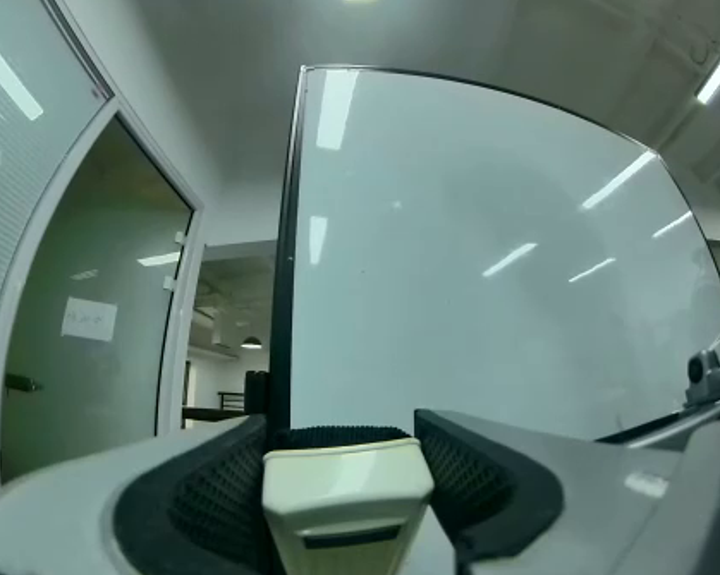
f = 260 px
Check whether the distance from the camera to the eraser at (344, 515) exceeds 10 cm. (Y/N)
N
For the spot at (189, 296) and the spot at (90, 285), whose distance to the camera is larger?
The spot at (189, 296), by depth.
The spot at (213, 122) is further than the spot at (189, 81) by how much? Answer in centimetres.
By about 38.8 cm.
